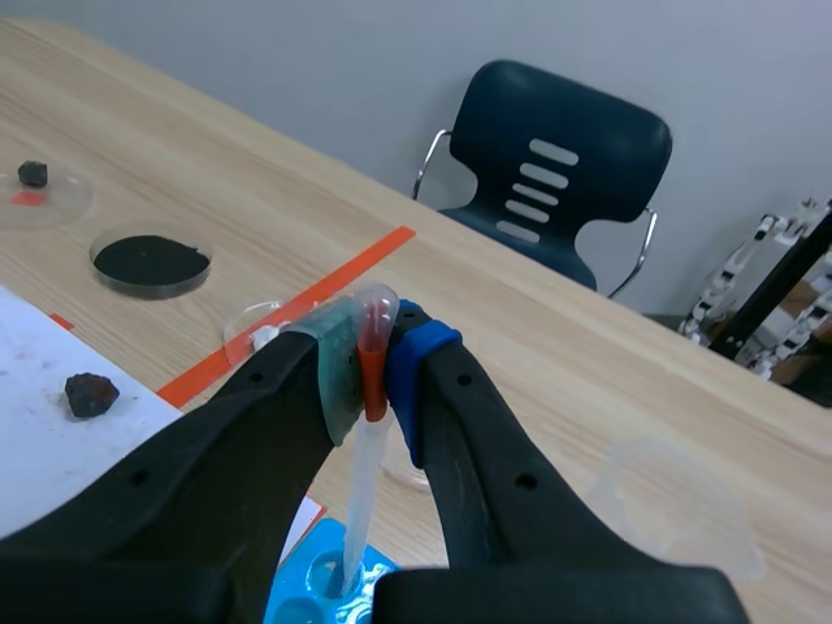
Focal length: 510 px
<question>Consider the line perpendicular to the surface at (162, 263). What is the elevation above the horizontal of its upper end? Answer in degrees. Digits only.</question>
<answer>89</answer>
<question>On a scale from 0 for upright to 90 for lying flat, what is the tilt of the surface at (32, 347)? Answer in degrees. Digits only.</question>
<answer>89</answer>
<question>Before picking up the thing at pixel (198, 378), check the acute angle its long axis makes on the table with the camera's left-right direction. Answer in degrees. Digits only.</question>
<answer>60</answer>
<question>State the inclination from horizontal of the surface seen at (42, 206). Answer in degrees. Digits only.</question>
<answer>0</answer>
